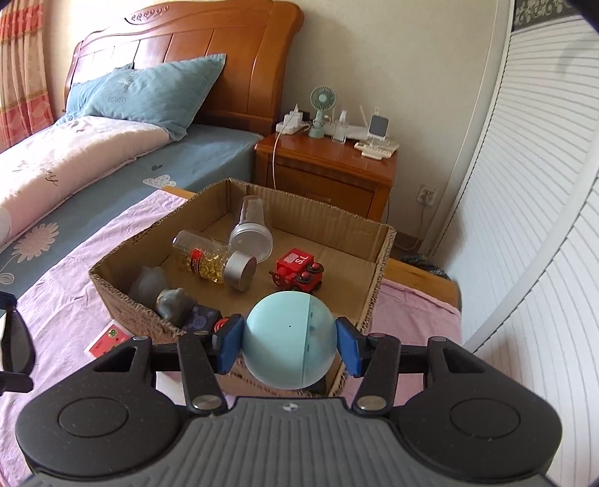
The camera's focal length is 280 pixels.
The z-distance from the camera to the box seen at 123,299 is 8.0 in.
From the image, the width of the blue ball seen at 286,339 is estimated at 1.7 in.
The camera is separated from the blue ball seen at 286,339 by 4.5 in.
